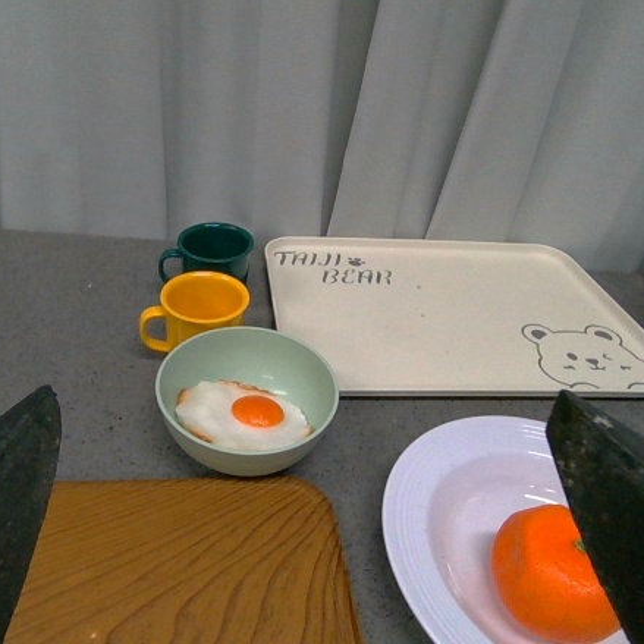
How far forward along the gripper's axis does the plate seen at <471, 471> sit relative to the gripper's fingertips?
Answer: roughly 22.2 centimeters
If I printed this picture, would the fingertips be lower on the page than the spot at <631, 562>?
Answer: no
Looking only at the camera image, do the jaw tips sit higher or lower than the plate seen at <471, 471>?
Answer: higher
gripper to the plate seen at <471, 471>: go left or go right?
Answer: right
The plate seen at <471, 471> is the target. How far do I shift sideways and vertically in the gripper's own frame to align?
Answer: right 15.4 centimeters, down 24.9 centimeters
